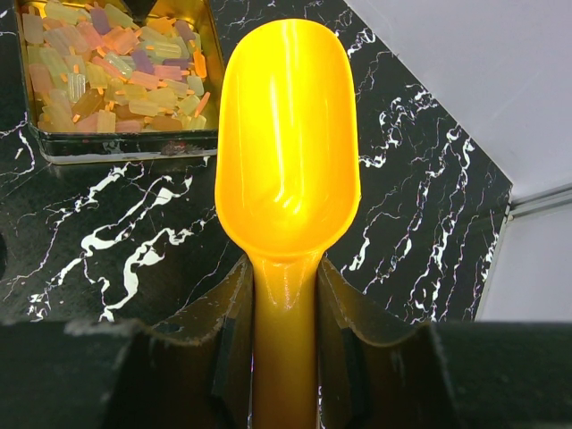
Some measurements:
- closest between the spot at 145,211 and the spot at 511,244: The spot at 145,211.
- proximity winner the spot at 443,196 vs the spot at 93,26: The spot at 93,26.
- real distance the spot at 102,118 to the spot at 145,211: 4 in.
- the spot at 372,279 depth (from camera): 17 in.
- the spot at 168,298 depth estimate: 13 in.
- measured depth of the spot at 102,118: 13 in.
